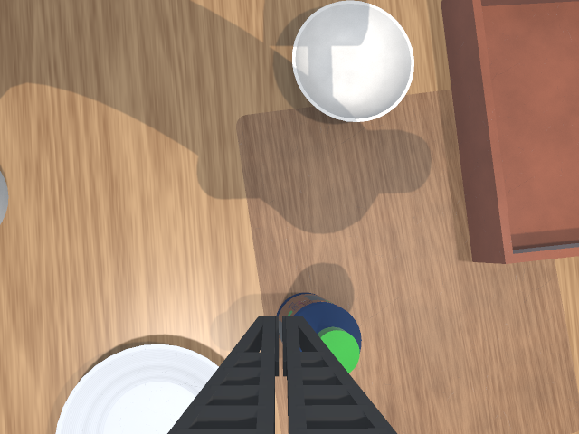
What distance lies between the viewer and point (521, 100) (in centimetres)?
48.5

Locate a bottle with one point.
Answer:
(327, 325)

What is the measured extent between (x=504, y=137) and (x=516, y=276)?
135mm

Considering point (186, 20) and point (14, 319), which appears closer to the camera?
point (14, 319)

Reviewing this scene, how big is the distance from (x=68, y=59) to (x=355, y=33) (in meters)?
0.270

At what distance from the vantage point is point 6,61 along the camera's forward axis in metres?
0.428

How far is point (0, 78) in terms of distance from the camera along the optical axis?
42.7 centimetres

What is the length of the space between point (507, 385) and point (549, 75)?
30.7cm

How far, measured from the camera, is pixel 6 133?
0.424m

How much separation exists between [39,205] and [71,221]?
0.104ft

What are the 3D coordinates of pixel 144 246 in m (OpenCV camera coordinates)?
(-0.132, 0.027, 0.433)

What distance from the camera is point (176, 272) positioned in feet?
1.428

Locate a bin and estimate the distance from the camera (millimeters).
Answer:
(554, 125), 488 millimeters

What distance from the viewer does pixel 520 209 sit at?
47.7 centimetres

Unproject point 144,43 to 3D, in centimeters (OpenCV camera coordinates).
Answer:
(-13.6, -16.2, 44.5)

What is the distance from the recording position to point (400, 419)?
1.483 ft

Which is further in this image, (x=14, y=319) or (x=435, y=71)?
(x=435, y=71)

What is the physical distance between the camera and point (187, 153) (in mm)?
444

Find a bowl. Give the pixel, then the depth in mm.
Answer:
[353,61], 465 mm
